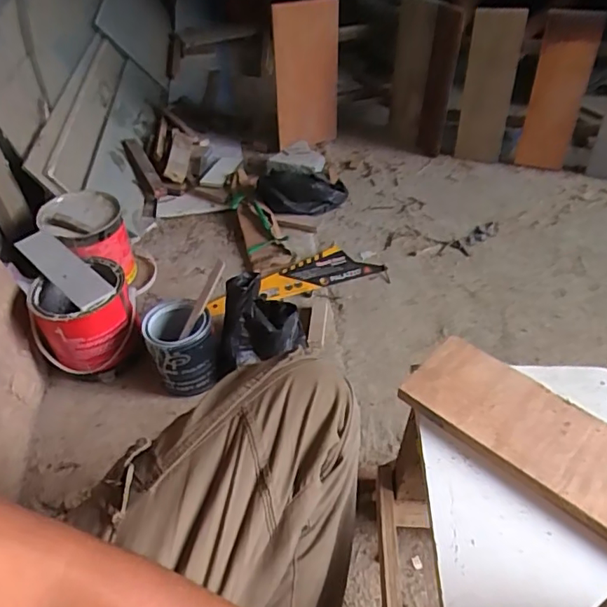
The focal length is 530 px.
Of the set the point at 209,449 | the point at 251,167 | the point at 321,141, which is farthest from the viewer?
the point at 321,141

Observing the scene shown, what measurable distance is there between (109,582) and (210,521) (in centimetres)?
11.8

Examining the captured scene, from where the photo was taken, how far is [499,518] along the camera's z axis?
18.90 inches

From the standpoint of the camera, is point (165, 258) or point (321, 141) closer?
point (165, 258)

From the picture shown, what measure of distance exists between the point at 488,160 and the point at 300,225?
0.606m

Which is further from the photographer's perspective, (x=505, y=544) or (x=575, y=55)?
(x=575, y=55)

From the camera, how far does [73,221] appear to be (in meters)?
0.981

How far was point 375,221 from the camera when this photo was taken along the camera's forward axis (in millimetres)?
1221

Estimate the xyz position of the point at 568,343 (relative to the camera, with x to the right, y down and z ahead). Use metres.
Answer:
(0.465, 0.070, 0.933)

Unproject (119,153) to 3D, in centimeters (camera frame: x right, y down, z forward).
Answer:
(-45.6, -37.3, 131.6)

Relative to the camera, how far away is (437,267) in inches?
42.96

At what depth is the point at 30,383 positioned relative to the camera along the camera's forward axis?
2.830ft

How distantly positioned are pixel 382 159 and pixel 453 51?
1.004 feet

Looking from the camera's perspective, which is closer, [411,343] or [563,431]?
[563,431]

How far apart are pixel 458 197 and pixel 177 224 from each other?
2.212 ft

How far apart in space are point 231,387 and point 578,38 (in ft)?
3.746

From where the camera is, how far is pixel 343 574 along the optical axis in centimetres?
52.2

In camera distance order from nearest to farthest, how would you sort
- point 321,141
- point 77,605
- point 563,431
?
point 77,605 → point 563,431 → point 321,141

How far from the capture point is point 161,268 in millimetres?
1126

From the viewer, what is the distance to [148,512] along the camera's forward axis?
0.406m

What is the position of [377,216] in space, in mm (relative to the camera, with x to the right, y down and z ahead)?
(173, -202, 1239)

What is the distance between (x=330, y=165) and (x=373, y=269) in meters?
0.408

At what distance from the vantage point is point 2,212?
1.021m
